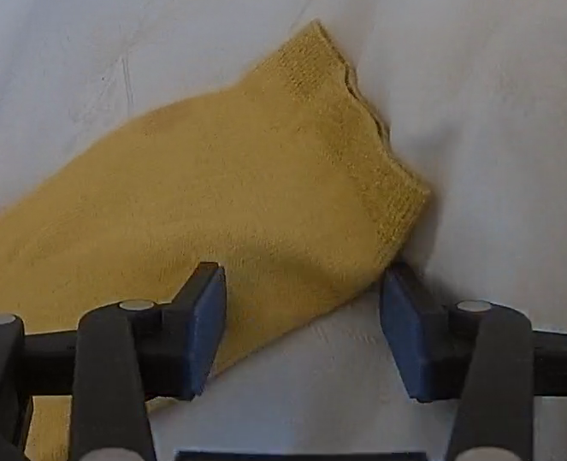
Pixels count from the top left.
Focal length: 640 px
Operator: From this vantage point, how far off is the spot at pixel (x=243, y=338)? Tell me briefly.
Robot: That's 15.0 cm.
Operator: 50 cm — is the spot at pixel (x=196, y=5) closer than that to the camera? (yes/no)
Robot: Yes
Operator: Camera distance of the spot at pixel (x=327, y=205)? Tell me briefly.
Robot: 15.7 cm from the camera.
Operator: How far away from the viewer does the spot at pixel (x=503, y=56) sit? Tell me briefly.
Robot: It's 15.2 cm away.
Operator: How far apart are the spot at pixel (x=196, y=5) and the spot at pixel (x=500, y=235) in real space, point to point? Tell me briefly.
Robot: That's roughly 14.5 cm.
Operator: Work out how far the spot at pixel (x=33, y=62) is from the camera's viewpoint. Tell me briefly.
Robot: 23.9 cm, roughly.
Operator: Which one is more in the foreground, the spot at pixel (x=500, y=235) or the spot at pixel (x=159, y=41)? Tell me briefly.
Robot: The closer one is the spot at pixel (x=500, y=235).
